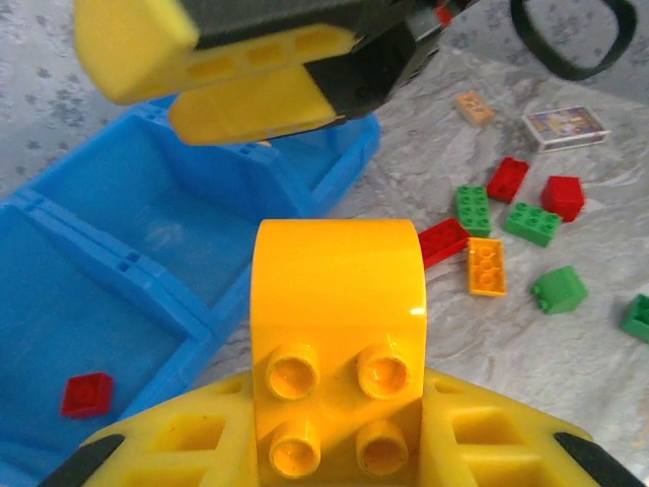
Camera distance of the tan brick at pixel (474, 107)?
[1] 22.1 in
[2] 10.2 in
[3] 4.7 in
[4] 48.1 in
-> 1
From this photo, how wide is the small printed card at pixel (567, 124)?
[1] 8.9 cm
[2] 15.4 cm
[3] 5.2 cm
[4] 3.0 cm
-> 1
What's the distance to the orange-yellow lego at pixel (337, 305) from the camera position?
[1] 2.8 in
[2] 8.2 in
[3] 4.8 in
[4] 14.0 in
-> 1
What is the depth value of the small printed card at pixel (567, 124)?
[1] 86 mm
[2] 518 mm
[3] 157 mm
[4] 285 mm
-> 2
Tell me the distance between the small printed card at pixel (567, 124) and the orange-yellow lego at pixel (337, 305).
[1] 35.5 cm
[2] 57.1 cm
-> 2
